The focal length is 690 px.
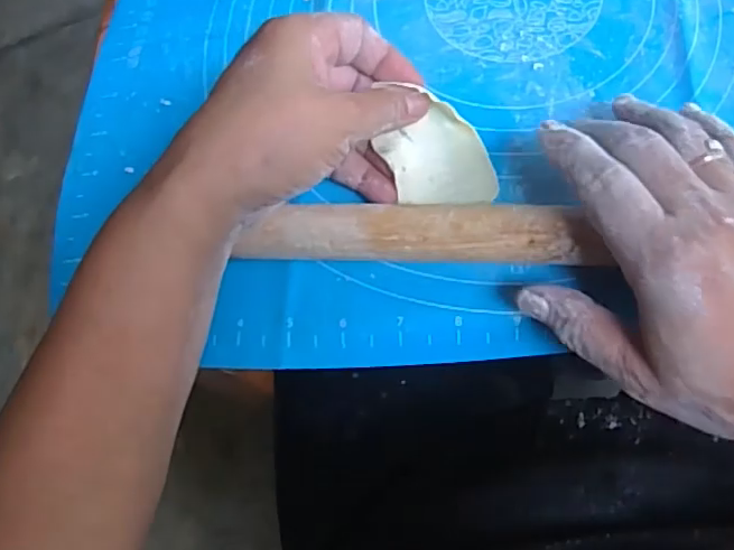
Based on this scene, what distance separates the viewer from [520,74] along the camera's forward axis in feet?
1.06

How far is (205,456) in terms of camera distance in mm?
1023

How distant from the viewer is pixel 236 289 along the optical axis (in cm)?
32.1

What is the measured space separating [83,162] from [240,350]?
16.0cm

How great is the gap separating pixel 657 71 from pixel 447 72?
0.10m

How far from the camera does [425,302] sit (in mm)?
297

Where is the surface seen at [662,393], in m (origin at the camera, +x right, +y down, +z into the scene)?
(0.104, 0.043, 0.226)

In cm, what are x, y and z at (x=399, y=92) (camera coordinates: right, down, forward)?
(1.3, -7.9, 29.3)

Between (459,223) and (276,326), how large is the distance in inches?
3.76

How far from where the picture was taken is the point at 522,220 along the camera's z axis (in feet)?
0.89

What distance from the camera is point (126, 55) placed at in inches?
15.33

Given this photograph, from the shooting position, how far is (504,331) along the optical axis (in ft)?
0.96

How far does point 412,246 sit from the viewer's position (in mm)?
284

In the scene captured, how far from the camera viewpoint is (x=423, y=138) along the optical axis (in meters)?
0.31

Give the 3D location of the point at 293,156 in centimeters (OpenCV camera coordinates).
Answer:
(-2.8, -4.3, 25.1)
